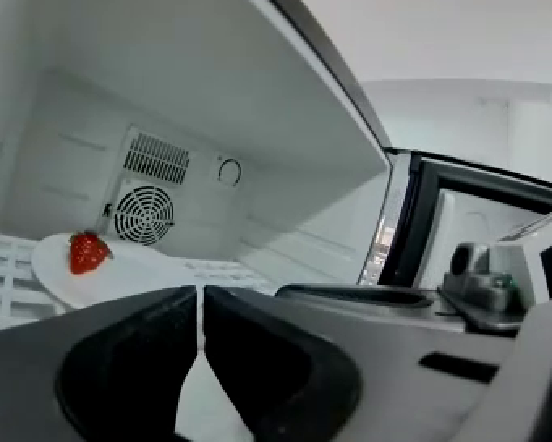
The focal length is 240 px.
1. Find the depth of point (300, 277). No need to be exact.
Point (300, 277) sits about 0.35 metres away.
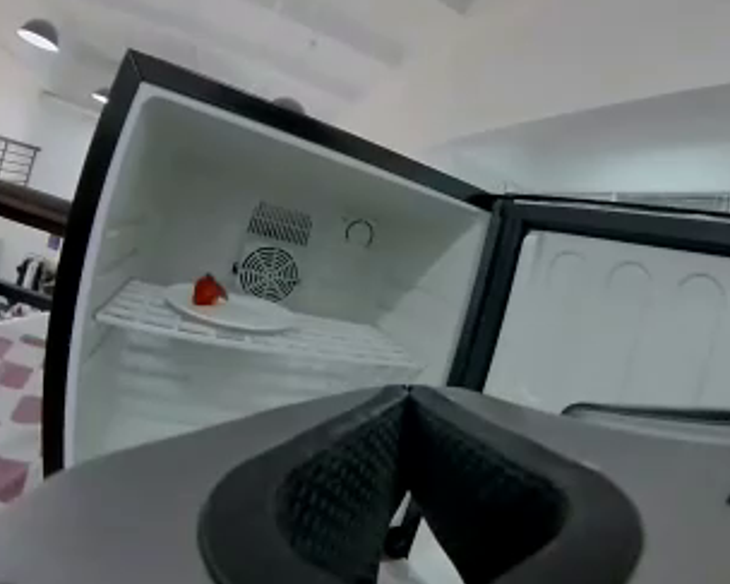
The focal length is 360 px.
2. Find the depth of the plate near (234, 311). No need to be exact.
The plate near (234, 311) sits about 0.44 metres away.
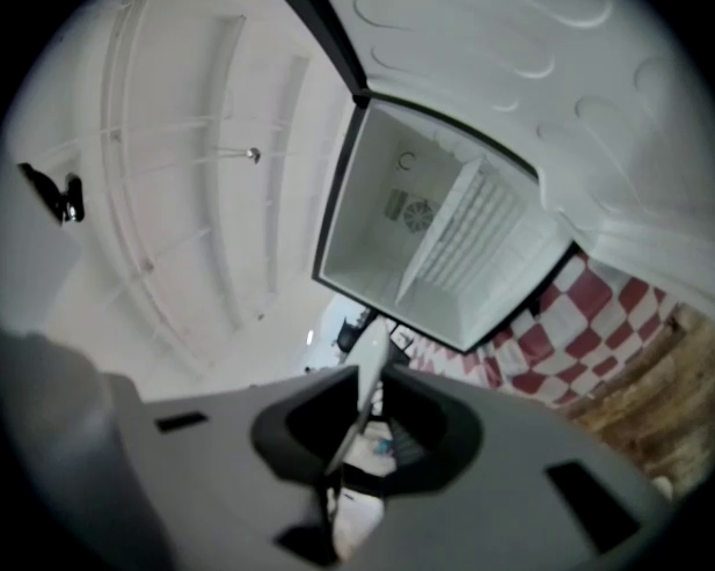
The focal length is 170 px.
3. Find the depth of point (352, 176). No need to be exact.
Point (352, 176) sits about 0.29 metres away.
